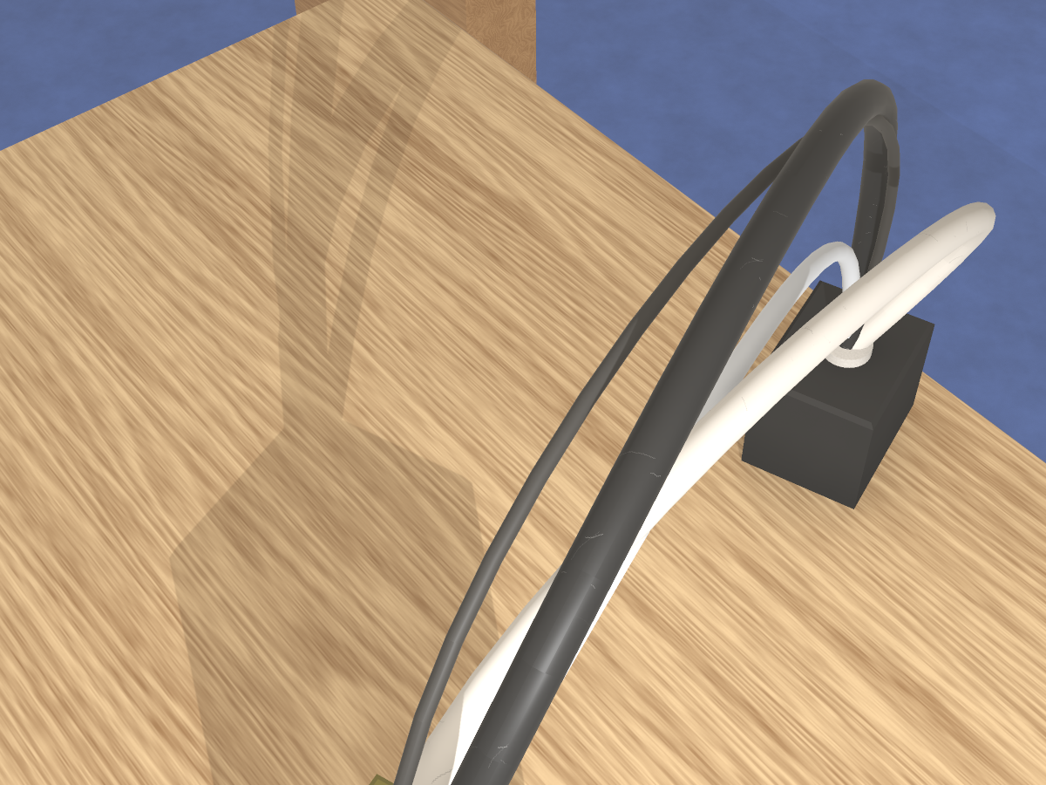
Operator: What's the camera's distance to the surface at 225,310? I need it in cm. Round it.
Robot: 78
Operator: Is the surface at 1019,445 nearer the camera than the surface at 572,754 is? Return a boolean.
Robot: false
Operator: So how far away from us is the surface at 263,446 in this picture? I need it in cm. Round it.
Robot: 72
